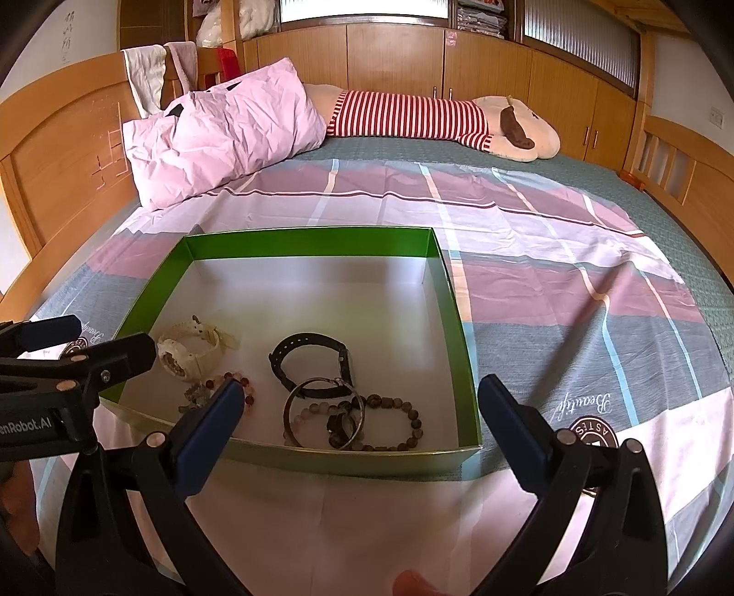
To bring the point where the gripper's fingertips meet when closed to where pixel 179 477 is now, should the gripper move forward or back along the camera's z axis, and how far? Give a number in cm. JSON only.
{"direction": "back", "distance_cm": 7.7}

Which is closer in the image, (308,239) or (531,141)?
(308,239)

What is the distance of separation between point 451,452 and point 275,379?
160 millimetres

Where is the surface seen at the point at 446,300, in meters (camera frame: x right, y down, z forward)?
(0.064, 0.001, 0.208)

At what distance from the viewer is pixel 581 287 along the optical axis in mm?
299

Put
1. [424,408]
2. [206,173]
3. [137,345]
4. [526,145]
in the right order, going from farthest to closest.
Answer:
[526,145] → [206,173] → [424,408] → [137,345]

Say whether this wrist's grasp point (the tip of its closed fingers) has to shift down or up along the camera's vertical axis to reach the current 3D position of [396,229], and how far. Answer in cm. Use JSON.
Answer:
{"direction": "up", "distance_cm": 10.3}

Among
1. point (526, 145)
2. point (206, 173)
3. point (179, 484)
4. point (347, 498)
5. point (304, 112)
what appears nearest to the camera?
point (179, 484)

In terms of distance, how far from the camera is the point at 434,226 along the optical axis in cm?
40.0

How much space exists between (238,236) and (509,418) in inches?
11.01

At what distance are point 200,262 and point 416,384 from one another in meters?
0.268

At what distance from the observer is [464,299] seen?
291 millimetres

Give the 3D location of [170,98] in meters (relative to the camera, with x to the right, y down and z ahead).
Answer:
(-0.574, -0.601, 0.532)

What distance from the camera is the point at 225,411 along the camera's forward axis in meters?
0.084

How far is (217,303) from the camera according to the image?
0.292m

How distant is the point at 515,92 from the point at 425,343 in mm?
1197

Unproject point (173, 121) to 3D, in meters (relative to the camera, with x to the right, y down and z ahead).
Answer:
(-0.468, -0.439, 0.477)

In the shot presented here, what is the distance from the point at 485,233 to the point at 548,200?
0.275 metres

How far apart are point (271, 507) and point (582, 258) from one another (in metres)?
0.505

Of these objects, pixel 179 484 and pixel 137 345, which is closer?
pixel 179 484

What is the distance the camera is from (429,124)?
777 mm

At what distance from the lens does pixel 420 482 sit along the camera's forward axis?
16.5 cm

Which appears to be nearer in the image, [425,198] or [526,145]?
[425,198]

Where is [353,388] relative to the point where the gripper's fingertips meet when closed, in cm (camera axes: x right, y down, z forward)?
(-0.8, 2.8, 6.8)

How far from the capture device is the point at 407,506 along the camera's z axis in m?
0.153

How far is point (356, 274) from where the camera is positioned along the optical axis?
298mm

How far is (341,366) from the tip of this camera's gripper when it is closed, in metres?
0.079
